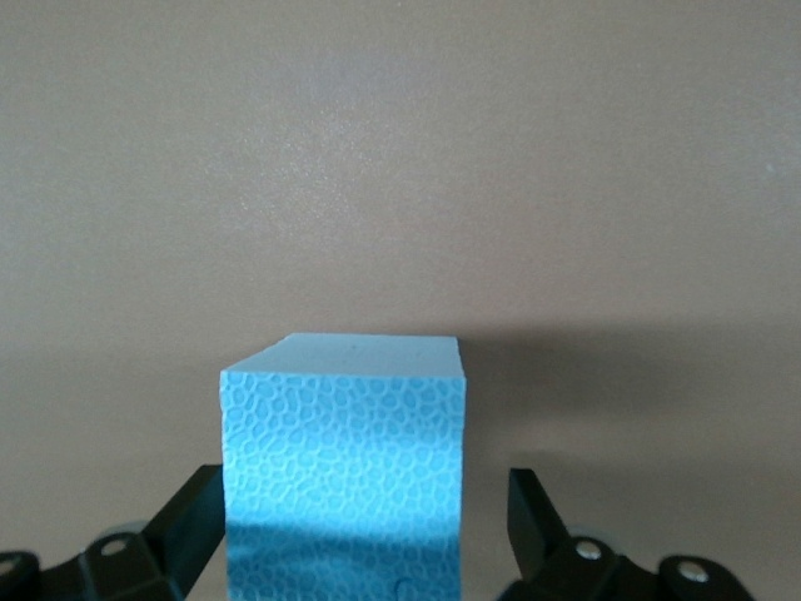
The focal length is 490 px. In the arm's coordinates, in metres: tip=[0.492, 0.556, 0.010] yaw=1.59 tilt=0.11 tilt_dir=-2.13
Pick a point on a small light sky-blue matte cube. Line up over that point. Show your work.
Small light sky-blue matte cube: at (344, 470)
Where the gripper would land: (371, 478)
Offset right in the picture ~ 0.001 m
Offset up in the picture ~ 0.023 m
Picture right, in the arm's axes = (cos(yaw), sin(yaw)) = (cos(1.59), sin(1.59)) = (-0.019, 1.000)
Picture up, in the arm's axes = (-sin(yaw), cos(yaw)) = (-1.000, -0.019)
Move = offset right * picture right + offset up * picture up = 0.001 * (-0.019, 1.000) + 0.023 * (-1.000, -0.019) = (-0.023, 0.001) m
New position = tip + move = (0.492, 0.556) + (-0.023, 0.001) = (0.469, 0.557) m
Distance to move = sqrt((-0.023)**2 + 0.001**2) = 0.023 m
Lined up before moving (within 0.02 m)? 0.023 >= 0.02, so no
